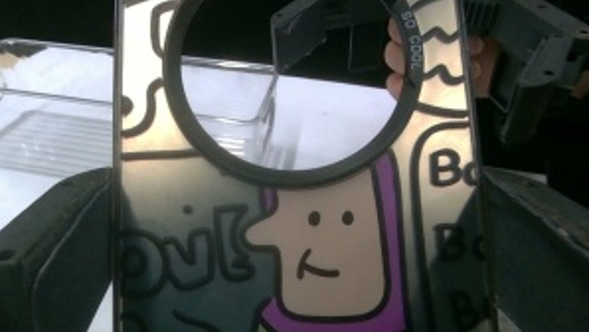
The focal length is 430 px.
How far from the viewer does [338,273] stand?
7.6cm

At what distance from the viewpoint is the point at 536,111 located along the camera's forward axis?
0.501 feet

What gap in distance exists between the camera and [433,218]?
0.080 metres

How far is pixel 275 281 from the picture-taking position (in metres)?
0.075

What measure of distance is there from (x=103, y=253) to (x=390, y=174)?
0.055 metres

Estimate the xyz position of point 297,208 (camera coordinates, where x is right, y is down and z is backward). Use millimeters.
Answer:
(0, 8, -78)

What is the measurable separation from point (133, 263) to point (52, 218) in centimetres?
1.6

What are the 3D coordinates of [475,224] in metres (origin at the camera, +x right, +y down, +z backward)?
(0.033, 0.011, -0.082)

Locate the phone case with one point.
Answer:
(307,224)

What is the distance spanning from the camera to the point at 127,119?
79 millimetres

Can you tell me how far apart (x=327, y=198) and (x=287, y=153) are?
0.303 meters

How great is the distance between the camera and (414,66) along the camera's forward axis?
0.088 m

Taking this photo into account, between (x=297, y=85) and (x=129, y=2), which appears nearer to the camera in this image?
(x=129, y=2)

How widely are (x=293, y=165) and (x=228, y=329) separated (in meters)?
0.294

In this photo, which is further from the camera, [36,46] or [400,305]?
[36,46]

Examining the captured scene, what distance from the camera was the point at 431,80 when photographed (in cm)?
8.8

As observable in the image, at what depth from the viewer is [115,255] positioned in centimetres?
7.5

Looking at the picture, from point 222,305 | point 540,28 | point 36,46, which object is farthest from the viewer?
point 36,46
